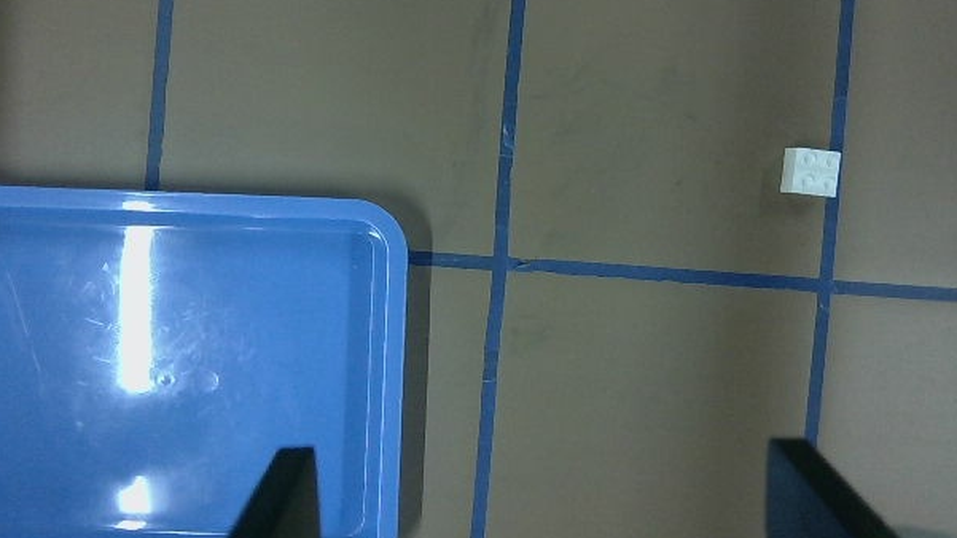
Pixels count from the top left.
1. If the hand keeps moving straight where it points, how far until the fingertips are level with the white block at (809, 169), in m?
around 0.371 m
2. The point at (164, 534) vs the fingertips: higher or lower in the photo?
lower
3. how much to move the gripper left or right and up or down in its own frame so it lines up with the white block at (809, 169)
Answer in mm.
218 mm right, then 34 mm up
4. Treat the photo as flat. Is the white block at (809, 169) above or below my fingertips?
above
